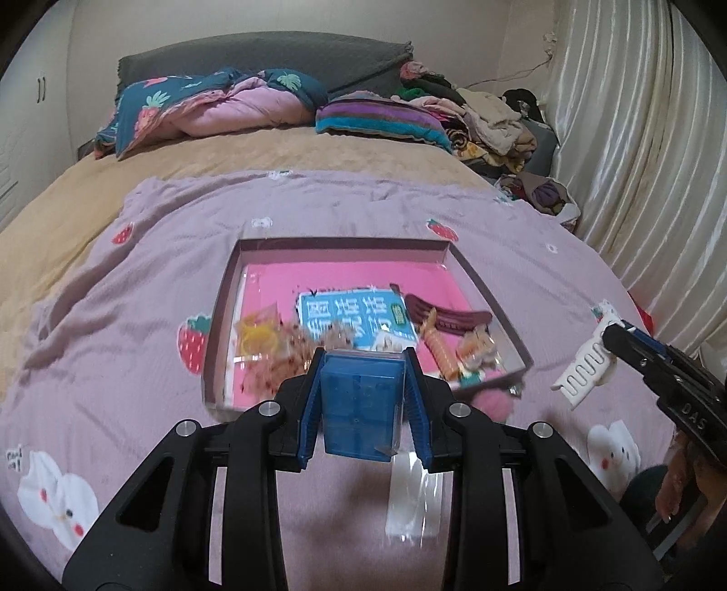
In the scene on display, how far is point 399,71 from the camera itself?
1.547 metres

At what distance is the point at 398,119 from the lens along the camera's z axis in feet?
3.374

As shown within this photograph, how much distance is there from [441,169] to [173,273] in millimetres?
821

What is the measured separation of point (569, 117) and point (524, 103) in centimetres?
42.8

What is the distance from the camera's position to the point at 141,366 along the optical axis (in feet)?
0.684

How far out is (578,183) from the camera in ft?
4.350

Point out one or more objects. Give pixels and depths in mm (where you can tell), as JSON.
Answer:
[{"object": "tray", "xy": [482, 277]}, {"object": "blue plastic case", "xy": [359, 405], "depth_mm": 91}]

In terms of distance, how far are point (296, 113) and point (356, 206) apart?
87.2cm

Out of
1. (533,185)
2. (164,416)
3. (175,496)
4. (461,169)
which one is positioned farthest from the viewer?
(533,185)

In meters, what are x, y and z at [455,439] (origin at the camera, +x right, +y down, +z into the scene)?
(0.024, 0.039, 0.063)

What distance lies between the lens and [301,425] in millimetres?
69

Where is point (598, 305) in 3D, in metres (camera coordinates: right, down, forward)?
(0.440, 0.030, 0.385)

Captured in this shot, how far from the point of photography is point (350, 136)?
101.6 cm

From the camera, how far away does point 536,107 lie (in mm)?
1449

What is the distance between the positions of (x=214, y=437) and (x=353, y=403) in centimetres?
4.8

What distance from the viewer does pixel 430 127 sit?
1080 mm

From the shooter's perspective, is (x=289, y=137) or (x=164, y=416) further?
(x=289, y=137)

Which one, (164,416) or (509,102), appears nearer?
(164,416)
